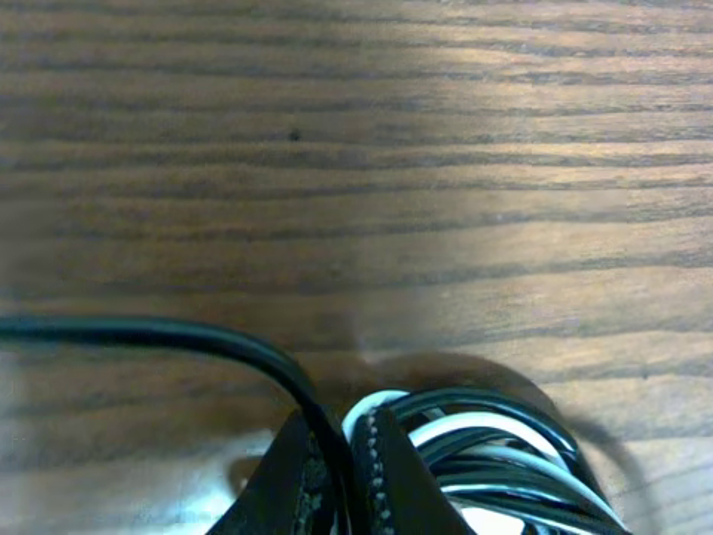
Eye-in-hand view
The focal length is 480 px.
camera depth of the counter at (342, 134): 10.2 cm
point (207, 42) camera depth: 9.3 cm
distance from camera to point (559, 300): 12.0 cm
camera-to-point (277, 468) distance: 6.9 cm
